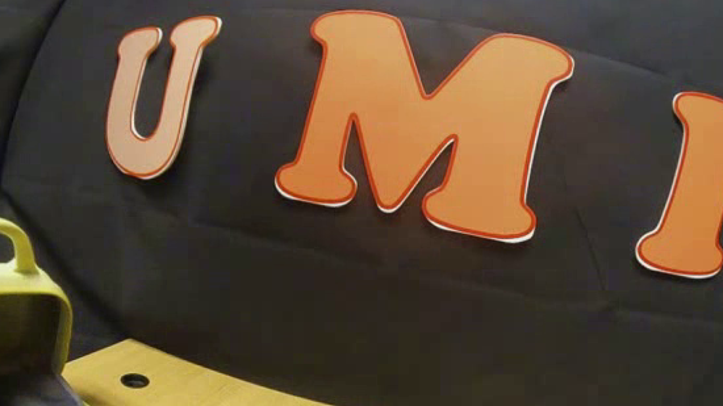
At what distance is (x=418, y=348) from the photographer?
1.866 ft

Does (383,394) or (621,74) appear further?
(383,394)

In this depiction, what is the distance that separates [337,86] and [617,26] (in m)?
0.397

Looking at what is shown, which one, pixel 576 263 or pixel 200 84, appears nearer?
pixel 576 263

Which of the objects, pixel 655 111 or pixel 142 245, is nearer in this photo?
pixel 655 111

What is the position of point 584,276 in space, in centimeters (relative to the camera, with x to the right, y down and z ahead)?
(29.3, 10.8, 49.4)

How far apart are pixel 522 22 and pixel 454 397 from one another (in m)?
0.628

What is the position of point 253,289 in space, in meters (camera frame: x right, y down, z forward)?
(-0.172, 0.144, 0.625)

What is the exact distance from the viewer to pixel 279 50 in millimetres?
577

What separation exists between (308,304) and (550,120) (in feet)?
1.455

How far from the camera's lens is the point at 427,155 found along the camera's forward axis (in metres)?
0.526

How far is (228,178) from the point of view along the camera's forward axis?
1.998 feet

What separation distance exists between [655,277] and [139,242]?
0.828m

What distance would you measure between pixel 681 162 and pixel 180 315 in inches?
33.05

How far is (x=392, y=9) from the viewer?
53.7 centimetres

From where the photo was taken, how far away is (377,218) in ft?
1.825

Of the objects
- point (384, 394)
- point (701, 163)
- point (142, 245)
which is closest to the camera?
point (701, 163)

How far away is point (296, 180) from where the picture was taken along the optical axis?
1.898 ft

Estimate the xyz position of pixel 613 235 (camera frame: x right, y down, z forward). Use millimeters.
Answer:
(327, 43, 479)

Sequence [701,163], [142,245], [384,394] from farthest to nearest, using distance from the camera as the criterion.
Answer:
[142,245] > [384,394] > [701,163]

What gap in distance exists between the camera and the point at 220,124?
0.605m

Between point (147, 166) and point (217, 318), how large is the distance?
30.6 cm

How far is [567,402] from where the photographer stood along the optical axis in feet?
1.701
